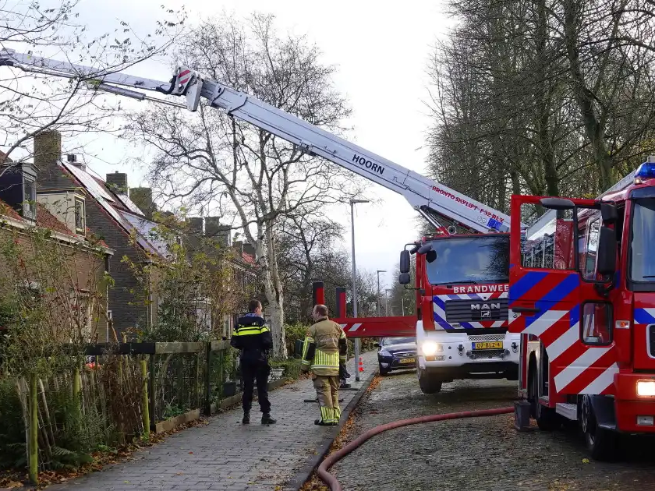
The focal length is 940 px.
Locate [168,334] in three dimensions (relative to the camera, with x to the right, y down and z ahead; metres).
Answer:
(-2.51, 1.41, 14.83)

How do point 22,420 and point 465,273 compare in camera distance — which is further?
point 465,273

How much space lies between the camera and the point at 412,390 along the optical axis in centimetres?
2100

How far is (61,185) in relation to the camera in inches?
1609

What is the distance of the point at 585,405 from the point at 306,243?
4717 centimetres

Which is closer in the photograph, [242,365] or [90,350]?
[90,350]

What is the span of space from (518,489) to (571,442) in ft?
11.0

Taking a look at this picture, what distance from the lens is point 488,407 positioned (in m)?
15.7

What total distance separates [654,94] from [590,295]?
40.4 feet

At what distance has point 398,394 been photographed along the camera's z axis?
20098 mm

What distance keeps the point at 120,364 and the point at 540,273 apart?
15.2 ft

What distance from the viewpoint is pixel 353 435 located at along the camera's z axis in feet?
43.2

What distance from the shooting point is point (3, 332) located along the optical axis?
589 inches

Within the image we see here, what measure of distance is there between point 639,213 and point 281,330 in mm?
27799

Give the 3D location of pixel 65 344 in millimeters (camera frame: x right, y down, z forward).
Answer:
(-2636, 999, 9423)

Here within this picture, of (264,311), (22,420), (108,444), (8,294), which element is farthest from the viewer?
(264,311)

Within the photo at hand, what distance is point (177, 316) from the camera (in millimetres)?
15681

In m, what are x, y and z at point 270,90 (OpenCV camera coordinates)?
(-2.08, -5.62, 34.06)

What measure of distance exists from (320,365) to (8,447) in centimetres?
591

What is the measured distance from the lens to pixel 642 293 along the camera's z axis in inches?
332

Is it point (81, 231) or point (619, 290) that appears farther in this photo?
point (81, 231)

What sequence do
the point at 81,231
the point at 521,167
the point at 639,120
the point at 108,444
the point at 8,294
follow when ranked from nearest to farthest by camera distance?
1. the point at 108,444
2. the point at 8,294
3. the point at 639,120
4. the point at 521,167
5. the point at 81,231

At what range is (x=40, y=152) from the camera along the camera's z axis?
11.5 metres
